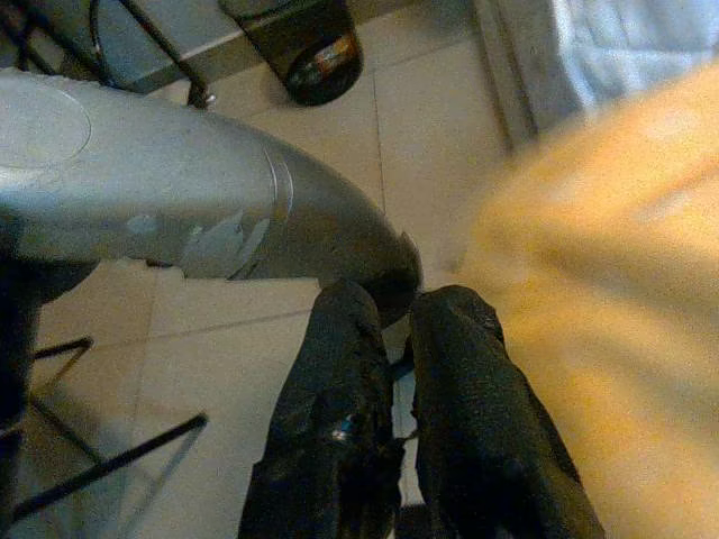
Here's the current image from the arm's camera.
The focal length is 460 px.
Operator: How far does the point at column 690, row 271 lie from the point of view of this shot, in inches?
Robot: 4 in.
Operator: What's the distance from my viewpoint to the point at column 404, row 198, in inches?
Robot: 34 in.
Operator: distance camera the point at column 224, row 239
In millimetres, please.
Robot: 251 mm.
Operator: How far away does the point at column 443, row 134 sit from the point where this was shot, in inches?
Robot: 34 in.
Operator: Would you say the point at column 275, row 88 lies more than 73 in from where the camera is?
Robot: No.
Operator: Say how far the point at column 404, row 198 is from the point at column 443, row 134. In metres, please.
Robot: 0.15 m.
